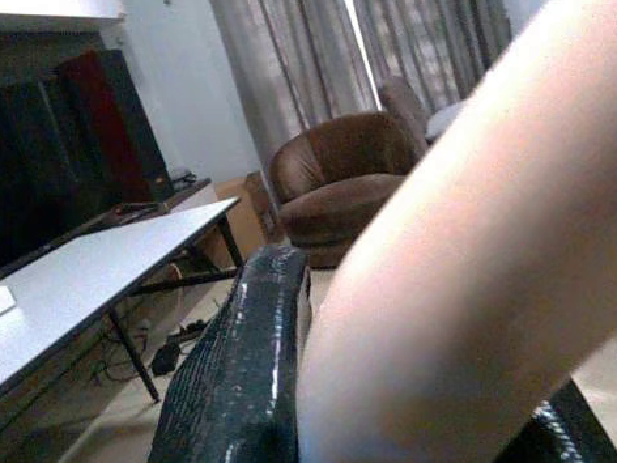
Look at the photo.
Prompt: What is the distance between the camera and pixel 562,266? No need to be exact.
Response: 6 cm

Prompt: Is pixel 524,203 farther from the camera than pixel 25,368? Answer yes or no.
Response: no

Prompt: How far is pixel 595,7 away from pixel 565,194? No need to be exact.
Response: 2 cm

Prompt: distance camera pixel 251,304
No need to be exact.
Response: 7 cm

Prompt: Does the gap between the lens and pixel 565,194 exceed 2.6 cm? Answer yes or no.
Response: yes

